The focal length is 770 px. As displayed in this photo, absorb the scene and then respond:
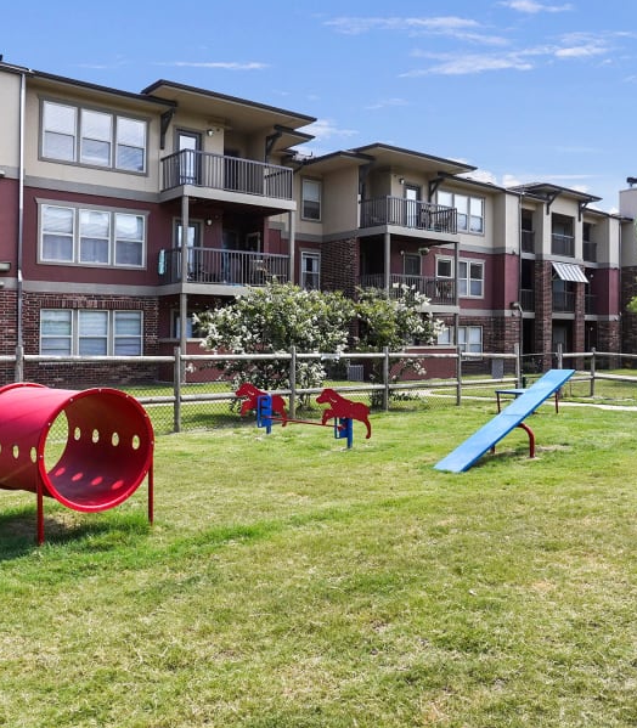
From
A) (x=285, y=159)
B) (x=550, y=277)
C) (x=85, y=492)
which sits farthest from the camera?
(x=550, y=277)

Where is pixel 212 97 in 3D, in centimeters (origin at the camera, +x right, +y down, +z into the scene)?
(-322, -805, 2381)

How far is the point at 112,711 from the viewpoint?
3.19 m

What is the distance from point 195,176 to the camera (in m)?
24.2

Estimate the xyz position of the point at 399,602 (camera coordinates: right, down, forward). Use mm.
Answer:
(466, 1374, 4386)

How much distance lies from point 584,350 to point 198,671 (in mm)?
40307

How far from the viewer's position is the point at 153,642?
12.7 ft

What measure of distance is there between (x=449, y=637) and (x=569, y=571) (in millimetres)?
1406

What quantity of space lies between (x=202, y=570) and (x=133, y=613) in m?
0.80

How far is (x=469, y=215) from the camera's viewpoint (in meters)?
34.7

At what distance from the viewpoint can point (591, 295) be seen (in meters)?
42.1

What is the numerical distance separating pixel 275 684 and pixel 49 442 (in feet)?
26.1

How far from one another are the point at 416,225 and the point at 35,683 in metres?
28.3

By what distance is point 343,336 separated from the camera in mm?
15262

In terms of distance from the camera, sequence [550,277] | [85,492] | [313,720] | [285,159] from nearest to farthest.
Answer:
[313,720], [85,492], [285,159], [550,277]

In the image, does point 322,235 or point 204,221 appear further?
point 322,235

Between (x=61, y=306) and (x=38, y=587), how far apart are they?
18.5 meters

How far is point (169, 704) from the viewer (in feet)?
10.7

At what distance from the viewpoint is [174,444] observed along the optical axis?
10.9 meters

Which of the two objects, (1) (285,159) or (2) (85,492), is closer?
(2) (85,492)

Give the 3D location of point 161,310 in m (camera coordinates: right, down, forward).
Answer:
(-4.92, -1.66, 24.29)

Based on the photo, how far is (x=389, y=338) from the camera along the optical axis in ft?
59.3

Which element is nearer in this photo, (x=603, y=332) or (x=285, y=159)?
(x=285, y=159)
